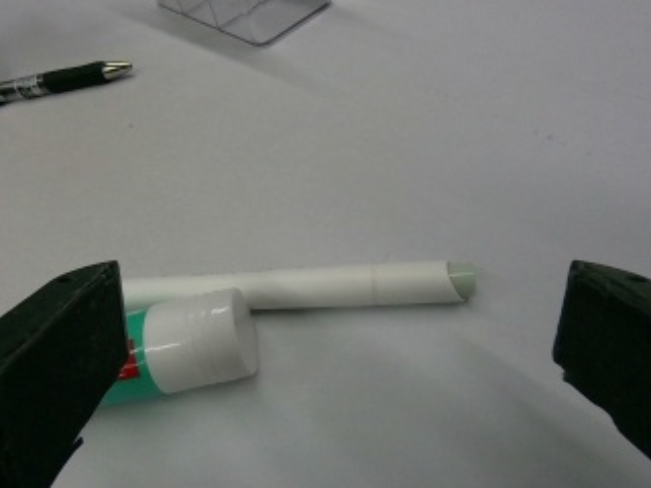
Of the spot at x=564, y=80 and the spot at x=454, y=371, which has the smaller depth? the spot at x=454, y=371
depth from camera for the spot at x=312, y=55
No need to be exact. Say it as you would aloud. nine inches
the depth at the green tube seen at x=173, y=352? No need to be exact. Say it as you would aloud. five inches
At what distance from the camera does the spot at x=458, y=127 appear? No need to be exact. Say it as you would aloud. seven inches
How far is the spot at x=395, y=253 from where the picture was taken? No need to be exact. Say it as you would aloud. six inches
